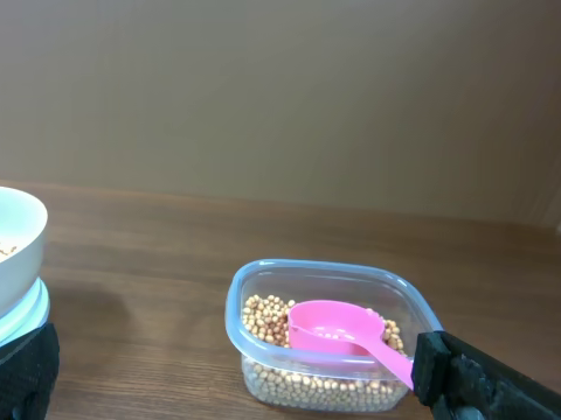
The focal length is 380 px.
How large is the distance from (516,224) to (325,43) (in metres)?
0.455

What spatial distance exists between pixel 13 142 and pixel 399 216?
0.641 meters

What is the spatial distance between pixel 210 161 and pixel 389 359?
43.5 cm

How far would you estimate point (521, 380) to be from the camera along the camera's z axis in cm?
7.2

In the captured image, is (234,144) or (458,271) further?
(234,144)

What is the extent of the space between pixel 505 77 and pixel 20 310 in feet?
2.208

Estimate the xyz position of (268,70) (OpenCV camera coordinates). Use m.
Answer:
(-0.019, -0.202, 0.549)

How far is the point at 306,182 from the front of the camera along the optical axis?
0.634m

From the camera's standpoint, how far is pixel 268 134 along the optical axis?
0.592 m

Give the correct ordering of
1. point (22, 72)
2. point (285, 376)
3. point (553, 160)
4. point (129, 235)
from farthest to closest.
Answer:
point (553, 160) → point (22, 72) → point (129, 235) → point (285, 376)

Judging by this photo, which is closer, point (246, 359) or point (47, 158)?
point (246, 359)

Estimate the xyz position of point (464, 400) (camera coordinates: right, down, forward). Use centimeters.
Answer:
(3.8, 4.0, 8.3)

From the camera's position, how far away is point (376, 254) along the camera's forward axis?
0.530 metres

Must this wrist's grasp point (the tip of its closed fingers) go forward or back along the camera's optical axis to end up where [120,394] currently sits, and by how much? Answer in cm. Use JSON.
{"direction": "forward", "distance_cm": 18.3}

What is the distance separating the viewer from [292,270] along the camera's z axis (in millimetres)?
342

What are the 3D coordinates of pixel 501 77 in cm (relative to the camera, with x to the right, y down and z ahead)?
(32.1, -19.4, 58.3)

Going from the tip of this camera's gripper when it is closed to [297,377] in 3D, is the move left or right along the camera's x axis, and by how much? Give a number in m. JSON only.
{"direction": "right", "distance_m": 0.021}

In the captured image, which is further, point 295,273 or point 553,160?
point 553,160

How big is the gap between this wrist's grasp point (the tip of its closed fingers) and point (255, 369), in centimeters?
19.3

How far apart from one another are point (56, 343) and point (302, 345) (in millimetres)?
211

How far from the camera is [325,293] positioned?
35.1cm

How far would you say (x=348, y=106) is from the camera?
0.583 m

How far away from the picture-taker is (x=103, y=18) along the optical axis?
49.7cm

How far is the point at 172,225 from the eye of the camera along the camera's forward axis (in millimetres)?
522

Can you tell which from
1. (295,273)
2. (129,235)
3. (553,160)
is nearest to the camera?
(295,273)

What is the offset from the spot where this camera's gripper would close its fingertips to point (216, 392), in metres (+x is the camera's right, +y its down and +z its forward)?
(-0.041, 0.109, 0.199)

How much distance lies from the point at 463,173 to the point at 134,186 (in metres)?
0.540
